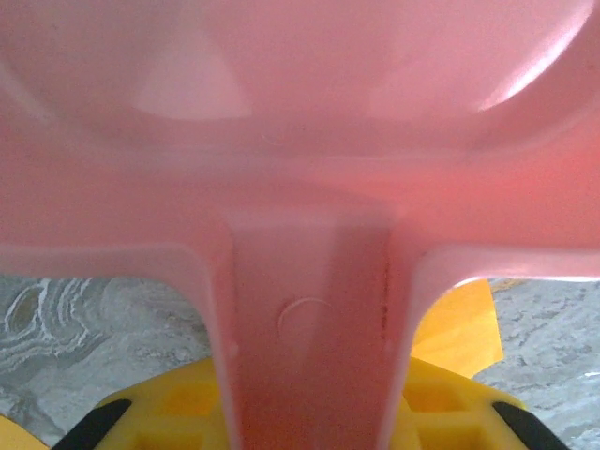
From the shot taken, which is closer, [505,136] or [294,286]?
[294,286]

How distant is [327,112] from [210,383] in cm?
5.8

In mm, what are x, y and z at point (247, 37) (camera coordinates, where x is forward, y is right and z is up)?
(68, -11, 35)

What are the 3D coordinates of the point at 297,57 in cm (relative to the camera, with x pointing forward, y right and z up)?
(7.0, -0.1, 3.2)

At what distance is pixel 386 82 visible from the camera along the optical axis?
0.07 m

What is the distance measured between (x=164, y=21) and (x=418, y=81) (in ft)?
0.16

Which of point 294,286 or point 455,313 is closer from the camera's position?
point 294,286

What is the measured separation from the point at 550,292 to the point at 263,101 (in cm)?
7.7

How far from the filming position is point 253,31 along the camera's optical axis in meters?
0.07

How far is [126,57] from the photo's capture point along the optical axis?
0.07 meters

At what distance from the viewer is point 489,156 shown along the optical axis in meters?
0.08

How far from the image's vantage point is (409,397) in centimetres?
6.9

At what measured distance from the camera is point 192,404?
0.07 m

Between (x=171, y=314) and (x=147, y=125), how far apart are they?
4.4 cm

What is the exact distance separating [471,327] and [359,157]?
48 mm

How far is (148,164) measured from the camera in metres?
0.07

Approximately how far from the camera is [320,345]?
0.06 meters

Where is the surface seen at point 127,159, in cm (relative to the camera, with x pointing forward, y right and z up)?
(7.3, -3.6, 1.3)

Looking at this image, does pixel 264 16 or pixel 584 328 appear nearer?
pixel 264 16

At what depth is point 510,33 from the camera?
0.07 m

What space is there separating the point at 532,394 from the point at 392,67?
90 mm
